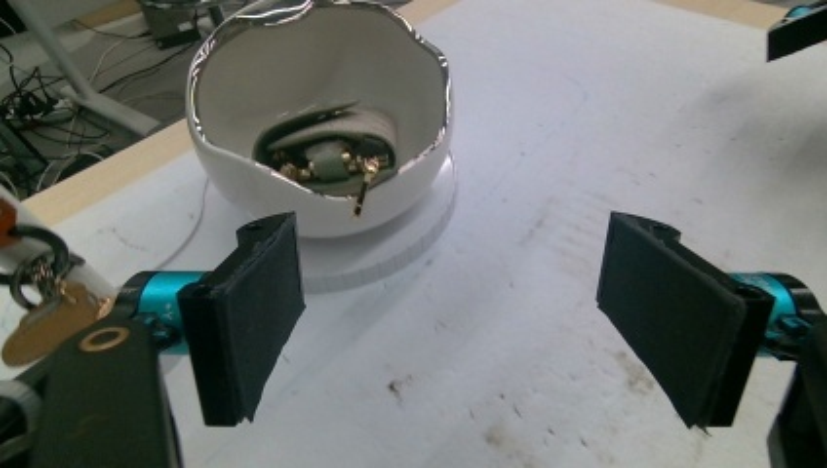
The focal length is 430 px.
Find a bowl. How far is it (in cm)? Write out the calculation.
Pixel: (322, 209)
Opposite edges: (188, 118), (451, 118)
Size in the image = 451 - 188 = 263 px
Physical size ≈ 12.5 cm
Depth = focal length * physical size / size in the image = 430 * 12.5 / 263 = 20.4 cm
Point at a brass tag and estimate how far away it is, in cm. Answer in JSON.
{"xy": [45, 326], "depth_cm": 16.1}
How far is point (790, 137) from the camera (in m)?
0.312
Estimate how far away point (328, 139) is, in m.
0.188
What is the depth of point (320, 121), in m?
0.193
